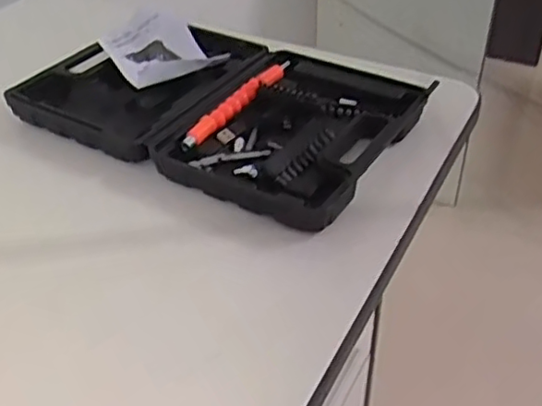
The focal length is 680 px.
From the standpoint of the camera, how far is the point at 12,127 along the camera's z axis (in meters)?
0.633

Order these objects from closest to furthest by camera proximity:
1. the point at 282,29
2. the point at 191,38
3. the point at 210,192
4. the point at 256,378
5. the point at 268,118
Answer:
the point at 256,378
the point at 210,192
the point at 268,118
the point at 191,38
the point at 282,29

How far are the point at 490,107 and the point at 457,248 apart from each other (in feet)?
1.857

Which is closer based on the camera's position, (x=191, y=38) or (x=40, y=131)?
(x=40, y=131)

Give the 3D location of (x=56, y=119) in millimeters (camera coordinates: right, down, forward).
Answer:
(-191, -75, 608)

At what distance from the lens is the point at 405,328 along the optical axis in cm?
197.4

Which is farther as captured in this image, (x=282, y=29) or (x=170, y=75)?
(x=282, y=29)

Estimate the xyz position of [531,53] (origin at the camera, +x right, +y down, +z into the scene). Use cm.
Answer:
(92.7, -53.1, 240.7)

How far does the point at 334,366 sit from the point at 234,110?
0.276 meters

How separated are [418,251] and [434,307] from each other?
219 millimetres

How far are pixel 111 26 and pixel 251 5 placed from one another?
35.04 inches

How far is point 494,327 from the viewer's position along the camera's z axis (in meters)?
1.747

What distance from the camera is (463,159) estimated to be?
1901 mm

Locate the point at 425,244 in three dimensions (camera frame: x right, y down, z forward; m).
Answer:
(0.416, 0.111, 1.826)

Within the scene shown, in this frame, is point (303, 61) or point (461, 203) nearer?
point (303, 61)

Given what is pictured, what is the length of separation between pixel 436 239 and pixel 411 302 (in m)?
0.203

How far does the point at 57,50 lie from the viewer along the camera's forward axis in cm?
70.2

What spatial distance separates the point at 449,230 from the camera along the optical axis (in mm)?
1854

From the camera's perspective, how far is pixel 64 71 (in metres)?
0.667

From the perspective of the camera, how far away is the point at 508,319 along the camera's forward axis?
1709 millimetres

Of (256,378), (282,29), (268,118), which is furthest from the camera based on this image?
(282,29)

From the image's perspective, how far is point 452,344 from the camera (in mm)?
1841

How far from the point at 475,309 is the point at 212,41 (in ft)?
4.476
